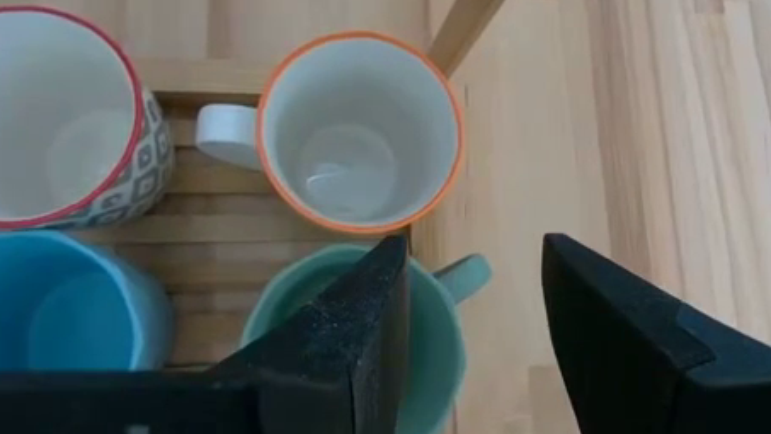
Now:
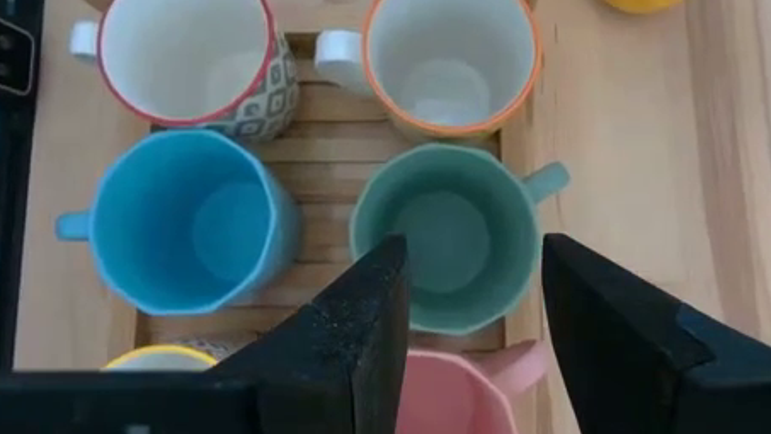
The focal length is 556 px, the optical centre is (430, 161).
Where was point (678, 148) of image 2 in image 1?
[588, 220]
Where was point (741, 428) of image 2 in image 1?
on the gripper
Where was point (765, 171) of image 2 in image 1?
[668, 241]
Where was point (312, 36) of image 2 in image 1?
[191, 103]
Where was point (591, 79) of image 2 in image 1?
[502, 147]
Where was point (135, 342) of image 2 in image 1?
out of view
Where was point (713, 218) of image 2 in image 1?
hidden
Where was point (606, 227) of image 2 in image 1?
[520, 306]
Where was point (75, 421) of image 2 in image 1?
on the gripper
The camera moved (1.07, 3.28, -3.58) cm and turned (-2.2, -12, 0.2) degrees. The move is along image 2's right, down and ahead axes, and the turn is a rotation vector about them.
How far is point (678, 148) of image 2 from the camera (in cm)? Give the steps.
Match in image 1: (588, 220)
Lens distortion: small
Corrected for the turn = (588, 220) rotated by (2.2, 12, -0.2) degrees = (723, 202)
Disparity in y = 202 − 148 = 54 px
Pixels from centre = 202 − 161 = 41 px
Depth = (focal length × move down − pixels from centre × move ahead) ÷ disparity = (556 × 3.28 − 41 × (-3.58)) ÷ 54 = (1823.68 − (-146.78)) ÷ 54 = 1970.46 ÷ 54 = 36.5 cm
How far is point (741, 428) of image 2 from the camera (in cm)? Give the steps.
Match in image 1: it moves with the camera, so can't triangulate
Depth ≈ 5.0 cm
